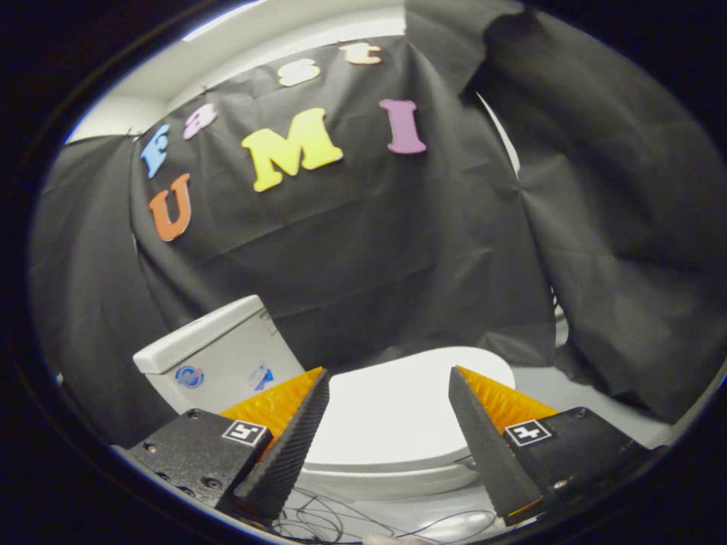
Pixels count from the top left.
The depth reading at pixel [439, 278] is 1025 millimeters.
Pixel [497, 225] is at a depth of 882 millimeters.
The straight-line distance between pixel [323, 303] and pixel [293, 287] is 154 millimeters.
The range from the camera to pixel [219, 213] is 919 millimeters.
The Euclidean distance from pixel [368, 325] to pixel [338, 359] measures 264 millimeters.
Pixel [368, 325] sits 1072 millimeters from the camera.
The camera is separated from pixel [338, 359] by 1115 millimeters.
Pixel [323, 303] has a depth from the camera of 1040 millimeters.
